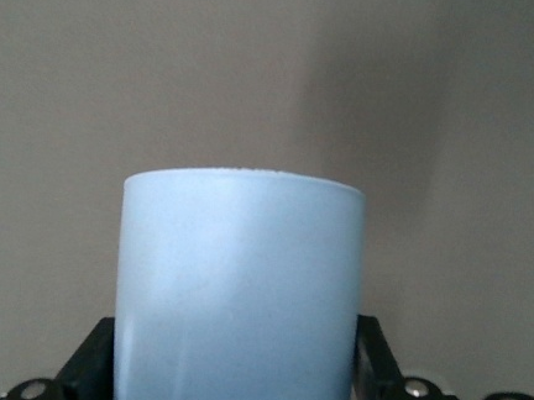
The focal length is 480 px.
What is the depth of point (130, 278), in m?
0.124
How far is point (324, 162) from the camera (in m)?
0.320
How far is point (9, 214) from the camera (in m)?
0.334
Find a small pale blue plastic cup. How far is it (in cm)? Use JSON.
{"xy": [239, 277], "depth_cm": 11.0}
